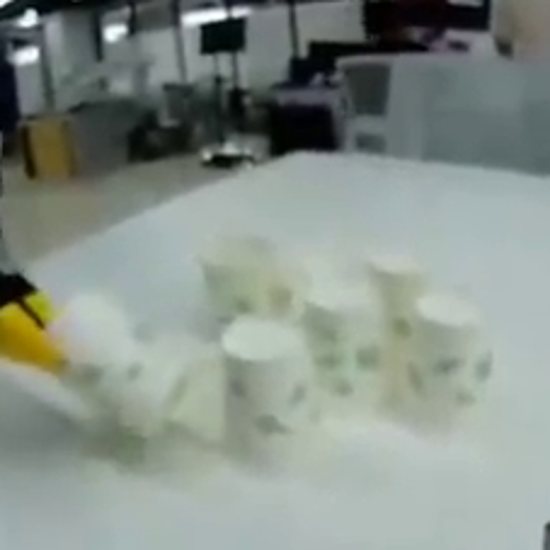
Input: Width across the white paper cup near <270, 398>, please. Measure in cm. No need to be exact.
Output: 5 cm
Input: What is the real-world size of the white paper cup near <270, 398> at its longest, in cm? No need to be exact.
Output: 9 cm
